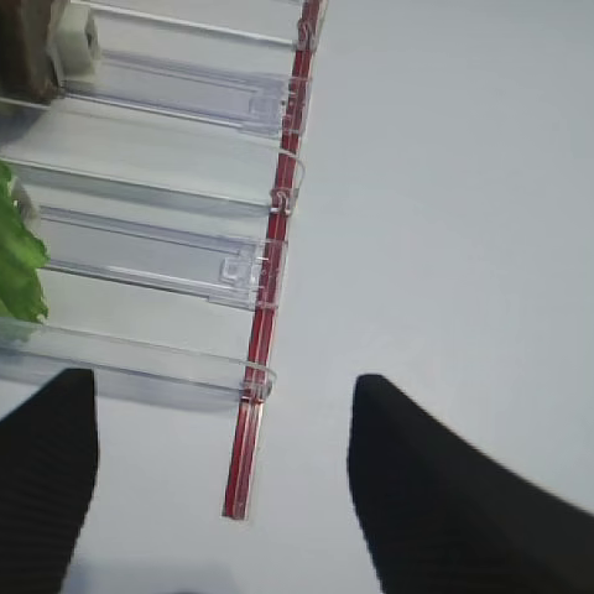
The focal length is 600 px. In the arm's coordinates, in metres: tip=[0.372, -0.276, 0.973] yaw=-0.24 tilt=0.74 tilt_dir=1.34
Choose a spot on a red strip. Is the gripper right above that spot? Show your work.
Red strip: pixel (249, 417)
Where the gripper would land: (230, 460)
Gap right in the picture ≈ 0.009 m
Gap up in the picture ≈ 0.020 m
Picture right, in the arm's axes = (cos(yaw), sin(yaw)) = (cos(-0.24), sin(-0.24)) = (0.971, -0.238)
Picture up, in the arm's axes = (-sin(yaw), cos(yaw)) = (0.238, 0.971)
Move = gap right * picture right + gap up * picture up = 0.009 * (0.971, -0.238) + 0.020 * (0.238, 0.971) = (0.013, 0.017) m
Goal = tip + move = (0.372, -0.276) + (0.013, 0.017) = (0.385, -0.259) m
Length of the move = sqrt(0.013^2 + 0.017^2) = 0.021 m
Lined up (within 0.02 m)? 0.021 >= 0.02, so no
